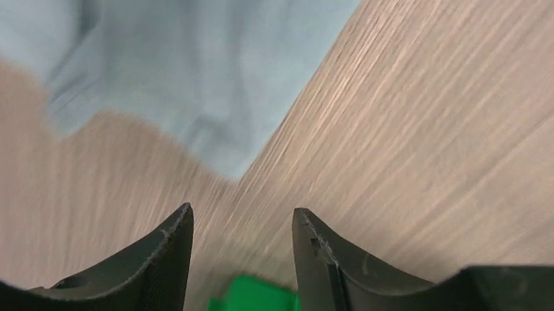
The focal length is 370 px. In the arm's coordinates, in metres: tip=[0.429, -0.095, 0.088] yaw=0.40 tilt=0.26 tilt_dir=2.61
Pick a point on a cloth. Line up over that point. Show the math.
Cloth: pixel (195, 36)
Spot straight below the gripper: (267, 117)
Gap right in the picture ≈ -0.038 m
Gap up in the picture ≈ 0.044 m
Picture right, in the arm's axes = (cos(yaw), sin(yaw)) = (cos(0.40), sin(0.40)) = (0.921, 0.389)
Picture up, in the arm's axes = (-sin(yaw), cos(yaw)) = (-0.389, 0.921)
Move = gap right · picture right + gap up · picture up = -0.038 · (0.921, 0.389) + 0.044 · (-0.389, 0.921) = (-0.052, 0.026) m
Target = tip + move = (0.429, -0.095) + (-0.052, 0.026) = (0.377, -0.069) m
Length of the move = √((-0.052)² + 0.026²) = 0.058 m
Lined up already (within 0.02 m)? 0.058 ≥ 0.02, so no
